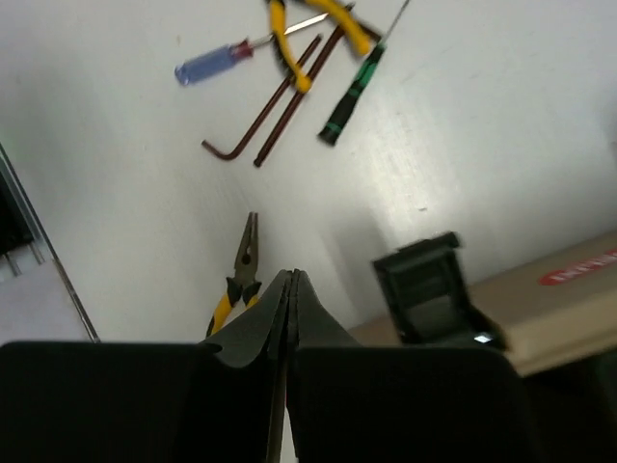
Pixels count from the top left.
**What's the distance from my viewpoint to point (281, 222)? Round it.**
Depth: 36 centimetres.

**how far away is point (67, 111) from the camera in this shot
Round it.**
Its depth is about 36 centimetres.

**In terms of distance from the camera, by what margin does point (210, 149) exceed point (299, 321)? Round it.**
Point (210, 149) is 26 centimetres farther back.

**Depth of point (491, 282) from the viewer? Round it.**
It's 33 centimetres away.

